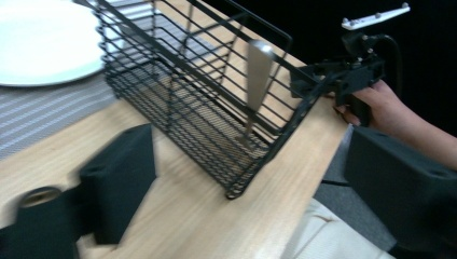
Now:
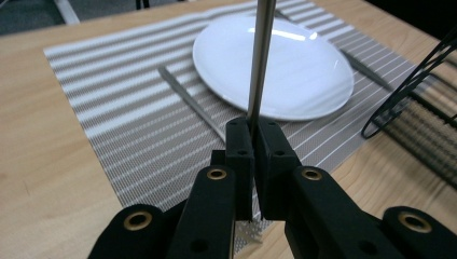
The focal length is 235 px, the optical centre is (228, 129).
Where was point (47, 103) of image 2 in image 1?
out of view
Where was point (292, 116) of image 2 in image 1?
[29, 82]
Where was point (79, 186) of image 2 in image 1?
out of view
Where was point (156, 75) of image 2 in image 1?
out of view
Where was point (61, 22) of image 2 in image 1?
out of view
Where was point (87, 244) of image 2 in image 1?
out of view
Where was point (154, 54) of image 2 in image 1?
out of view
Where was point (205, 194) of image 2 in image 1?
on the gripper
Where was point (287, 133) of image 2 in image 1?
[31, 99]
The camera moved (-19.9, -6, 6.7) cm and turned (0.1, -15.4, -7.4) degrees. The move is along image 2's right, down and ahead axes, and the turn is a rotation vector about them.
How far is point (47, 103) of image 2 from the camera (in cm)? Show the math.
Same point in image 1: out of view, so can't triangulate
Depth ≈ 22.7 cm
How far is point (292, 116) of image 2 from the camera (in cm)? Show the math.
Same point in image 1: (29, 82)
Lens distortion: small
Corrected for the turn = (29, 82) rotated by (-0.1, 15.4, 7.4) degrees = (125, 72)
Disparity in x = 125 - 292 = -167 px
Pixels from centre = 125 - 228 = -103 px
Depth = (focal length · move right - pixels from centre · move ahead) / disparity = (235 · (-19.9) - (-103) · 6.7) / (-167) = (-4676.5 - (-690.1)) / (-167) = -3986.4 / (-167) = 23.9 cm
